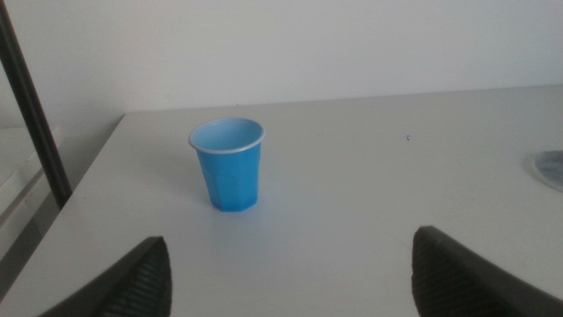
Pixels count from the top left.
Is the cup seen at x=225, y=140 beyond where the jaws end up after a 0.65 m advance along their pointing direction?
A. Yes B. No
B. No
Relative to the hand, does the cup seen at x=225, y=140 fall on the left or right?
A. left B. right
A. left
